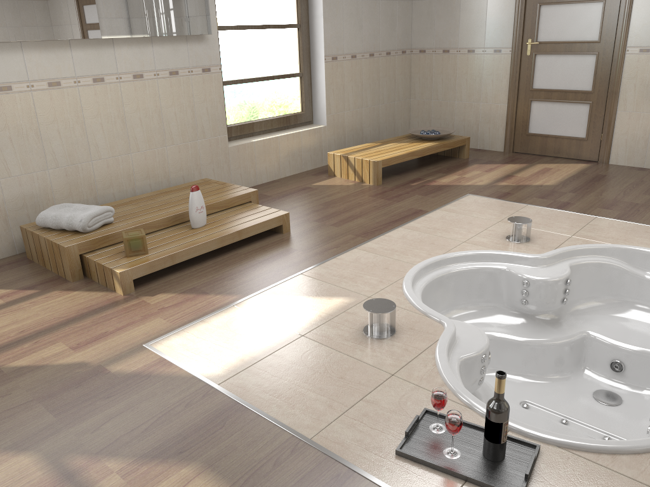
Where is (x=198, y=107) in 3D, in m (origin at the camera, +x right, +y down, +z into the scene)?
(-1.01, -1.08, 4.48)

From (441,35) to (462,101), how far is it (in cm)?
76

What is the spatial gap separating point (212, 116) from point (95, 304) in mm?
2155

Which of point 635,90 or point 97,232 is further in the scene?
point 635,90

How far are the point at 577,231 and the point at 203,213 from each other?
2.45 m

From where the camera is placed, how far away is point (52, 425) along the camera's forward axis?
2037 mm

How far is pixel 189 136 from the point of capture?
4.48 metres

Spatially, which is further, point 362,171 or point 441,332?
point 362,171

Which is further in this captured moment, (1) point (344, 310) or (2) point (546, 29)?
(2) point (546, 29)

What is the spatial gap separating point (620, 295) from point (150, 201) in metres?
3.14

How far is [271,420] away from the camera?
79.4 inches

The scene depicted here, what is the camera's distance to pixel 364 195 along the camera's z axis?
469 cm

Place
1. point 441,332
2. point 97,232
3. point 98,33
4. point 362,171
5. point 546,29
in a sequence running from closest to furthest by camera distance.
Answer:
point 441,332, point 97,232, point 98,33, point 362,171, point 546,29

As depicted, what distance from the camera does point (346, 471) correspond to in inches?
69.9

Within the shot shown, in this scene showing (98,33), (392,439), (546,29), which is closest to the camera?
(392,439)

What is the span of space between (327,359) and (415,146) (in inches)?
138

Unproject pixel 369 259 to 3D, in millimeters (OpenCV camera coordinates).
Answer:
(266, 97, 3390)

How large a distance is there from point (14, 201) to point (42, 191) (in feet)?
0.61

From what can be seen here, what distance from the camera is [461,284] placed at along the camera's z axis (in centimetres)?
338

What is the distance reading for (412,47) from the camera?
6.47m

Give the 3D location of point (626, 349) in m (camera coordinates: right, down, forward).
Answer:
(1.68, 0.59, 3.13)

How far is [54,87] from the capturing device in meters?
3.63

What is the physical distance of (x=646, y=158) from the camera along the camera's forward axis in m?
5.20
